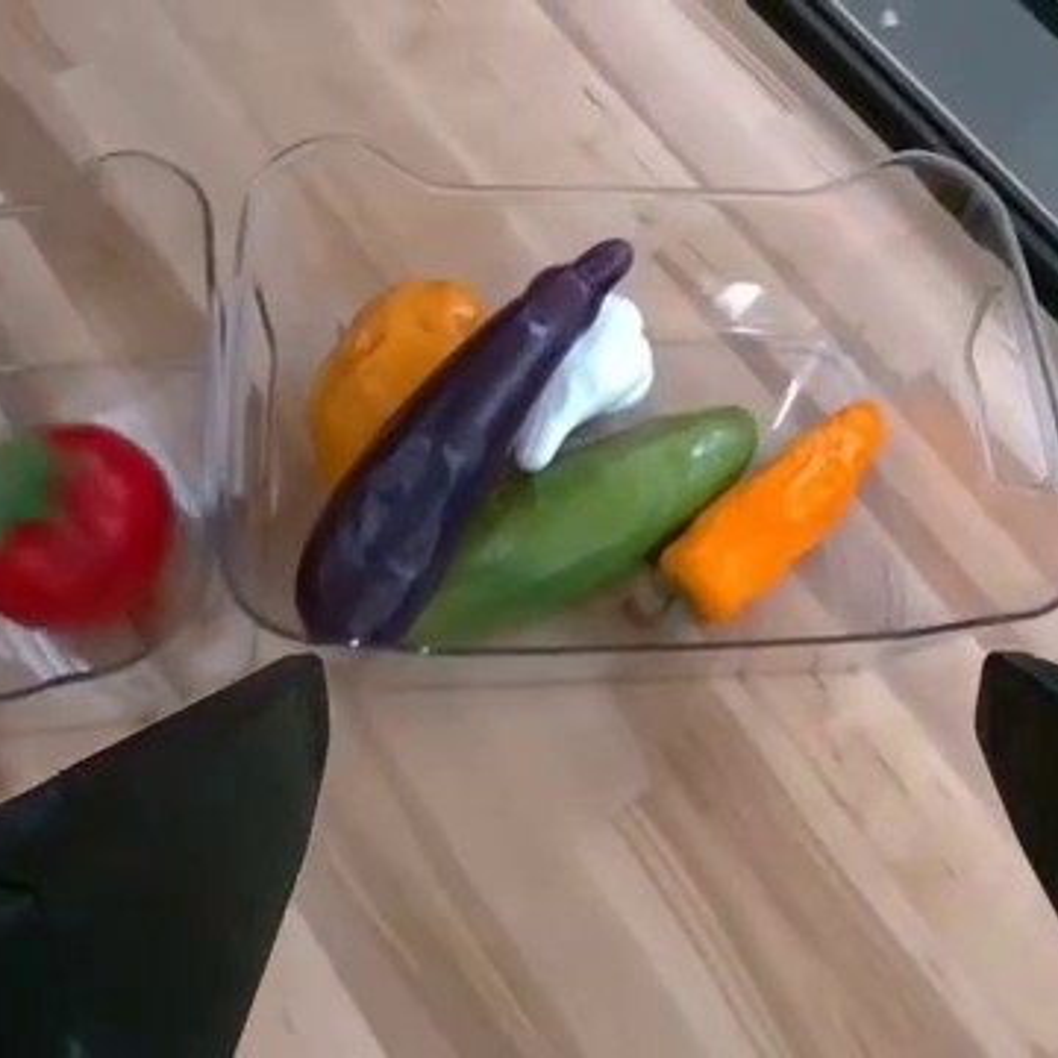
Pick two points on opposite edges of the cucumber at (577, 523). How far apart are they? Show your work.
Real span ≈ 4.8 cm
Edges: (548, 469), (611, 585)
Span in the image = √((611 - 548)² + (585 - 469)²) = 132 px
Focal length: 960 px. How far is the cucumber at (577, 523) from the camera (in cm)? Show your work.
Depth = focal length × real span / span in the image = 960 × 4.8 / 132 = 34.9 cm
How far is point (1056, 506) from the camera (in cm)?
40.7
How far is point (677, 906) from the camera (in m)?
0.337
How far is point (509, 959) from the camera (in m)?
0.326
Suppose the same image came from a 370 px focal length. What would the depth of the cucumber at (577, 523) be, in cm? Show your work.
Depth = focal length × real span / span in the image = 370 × 4.8 / 132 = 13.5 cm
